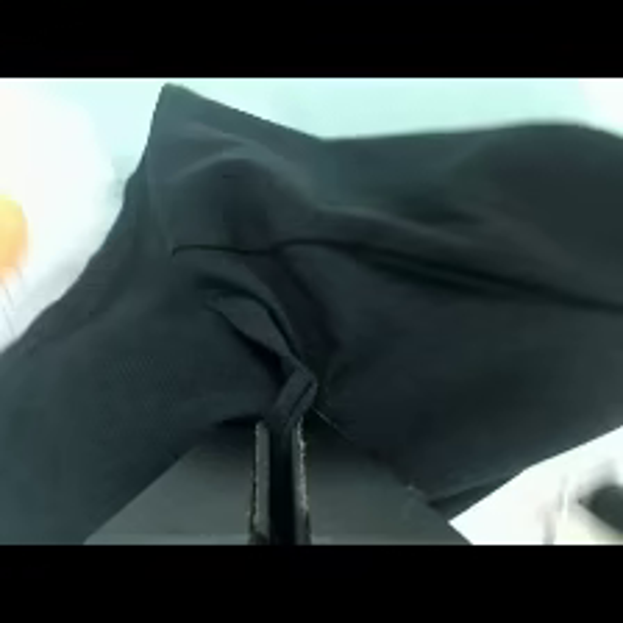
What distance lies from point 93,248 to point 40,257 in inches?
0.84

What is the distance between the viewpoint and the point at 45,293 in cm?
25.9

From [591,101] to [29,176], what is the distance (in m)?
0.400

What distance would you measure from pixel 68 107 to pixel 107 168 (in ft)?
0.088

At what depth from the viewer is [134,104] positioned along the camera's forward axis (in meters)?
0.272

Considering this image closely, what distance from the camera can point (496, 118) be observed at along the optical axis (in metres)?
0.419

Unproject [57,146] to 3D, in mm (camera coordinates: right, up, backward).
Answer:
(-89, 67, -254)

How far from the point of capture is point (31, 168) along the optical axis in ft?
0.819

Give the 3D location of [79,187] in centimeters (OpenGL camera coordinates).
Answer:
(-8.3, 5.3, -26.2)

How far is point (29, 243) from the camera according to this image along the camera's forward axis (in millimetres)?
253

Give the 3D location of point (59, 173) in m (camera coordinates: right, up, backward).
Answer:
(-0.089, 0.057, -0.257)

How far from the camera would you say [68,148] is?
0.257 meters

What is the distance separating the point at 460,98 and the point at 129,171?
0.217 meters

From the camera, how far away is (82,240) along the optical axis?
0.870 ft

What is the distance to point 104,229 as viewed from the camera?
0.886 feet

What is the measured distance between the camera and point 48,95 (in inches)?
9.85
